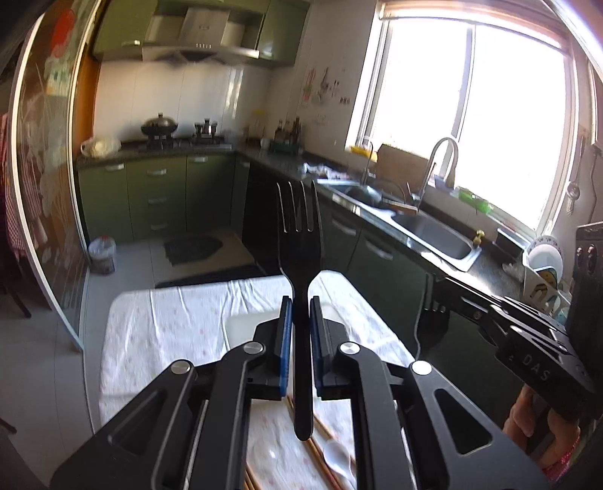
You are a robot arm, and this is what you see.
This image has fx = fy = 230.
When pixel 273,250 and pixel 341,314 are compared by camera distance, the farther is pixel 273,250.
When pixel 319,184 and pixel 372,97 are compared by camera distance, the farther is pixel 372,97.
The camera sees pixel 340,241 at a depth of 0.96 m.
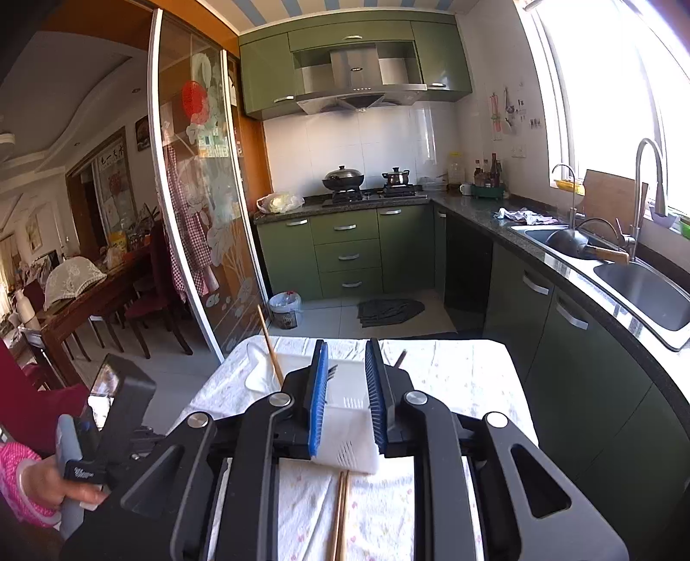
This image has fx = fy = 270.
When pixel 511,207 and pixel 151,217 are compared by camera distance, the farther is pixel 151,217.
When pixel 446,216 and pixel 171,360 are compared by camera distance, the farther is pixel 171,360.
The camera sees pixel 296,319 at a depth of 1.93 m.
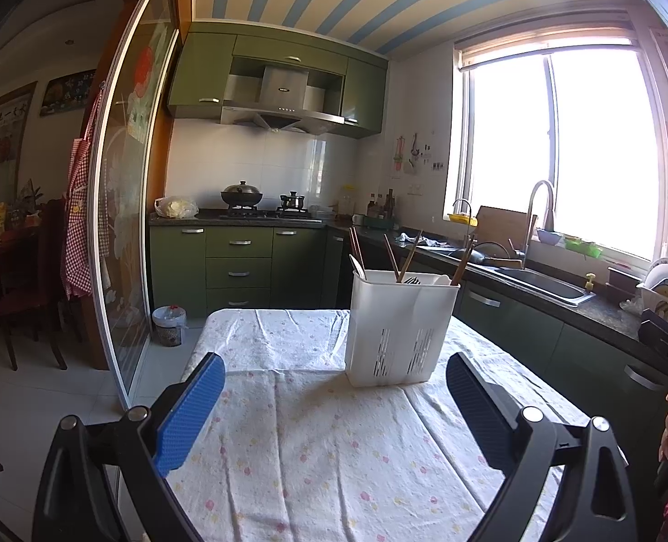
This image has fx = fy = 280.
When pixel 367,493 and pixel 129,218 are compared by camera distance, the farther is pixel 129,218.
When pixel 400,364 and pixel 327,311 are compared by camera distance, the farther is pixel 327,311.
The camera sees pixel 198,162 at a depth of 2.03 m.
